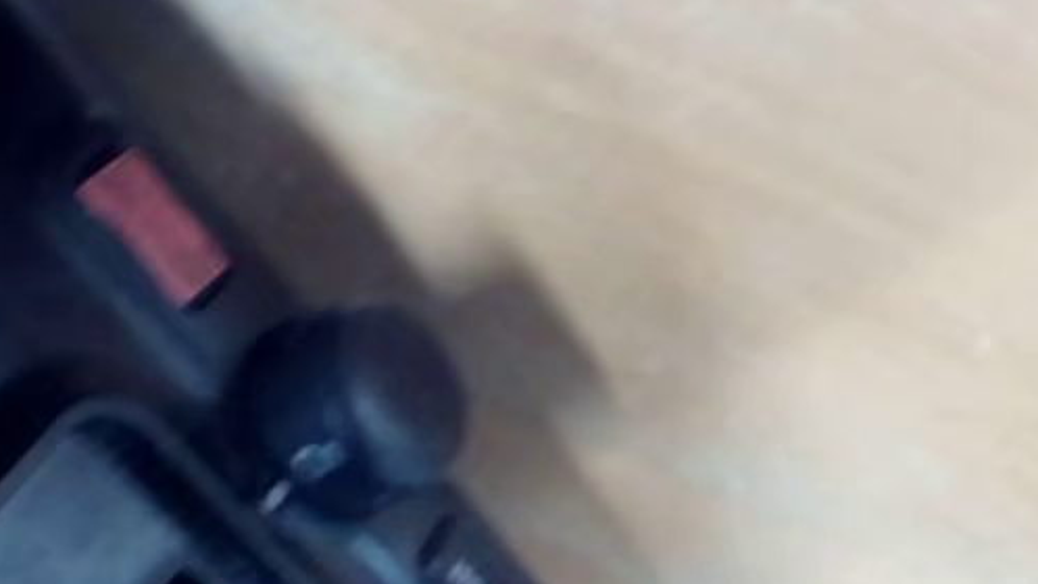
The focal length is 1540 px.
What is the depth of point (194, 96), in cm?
31.0
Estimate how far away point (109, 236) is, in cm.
25.6
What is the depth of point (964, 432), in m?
0.298
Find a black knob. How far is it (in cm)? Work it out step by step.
Position in the image: (353, 405)
Endpoints: (257, 452), (449, 361)
Apparent size = √((449 - 257)² + (452 - 361)²) = 212 px
Physical size ≈ 3.8 cm
Distance from the camera = focal length × physical size / apparent size = 1540 × 3.8 / 212 = 27.6 cm
